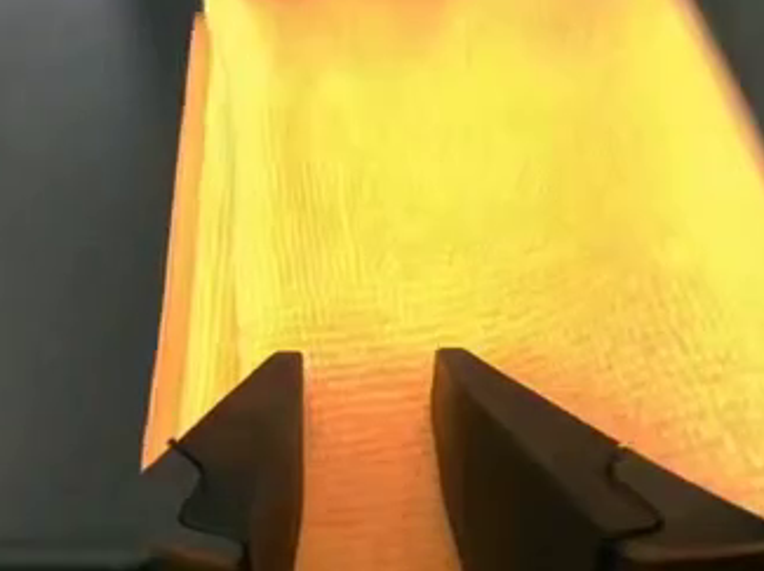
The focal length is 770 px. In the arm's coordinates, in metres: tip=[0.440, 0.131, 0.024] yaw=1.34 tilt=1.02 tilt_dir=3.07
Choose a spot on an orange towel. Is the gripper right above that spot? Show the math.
Orange towel: at (480, 175)
Going straight down, the gripper lands at: (388, 433)
Error right in the picture ≈ 0.023 m
Error up in the picture ≈ 0.053 m
Picture right, in the arm's axes = (cos(yaw), sin(yaw)) = (cos(1.34), sin(1.34)) = (0.229, 0.973)
Picture up, in the arm's axes = (-sin(yaw), cos(yaw)) = (-0.973, 0.229)
Move = error right × picture right + error up × picture up = 0.023 × (0.229, 0.973) + 0.053 × (-0.973, 0.229) = (-0.046, 0.035) m
Goal = tip + move = (0.440, 0.131) + (-0.046, 0.035) = (0.394, 0.166) m
Distance to move = √((-0.046)² + 0.035²) = 0.058 m
Lined up (within 0.02 m)? 0.058 ≥ 0.02, so no
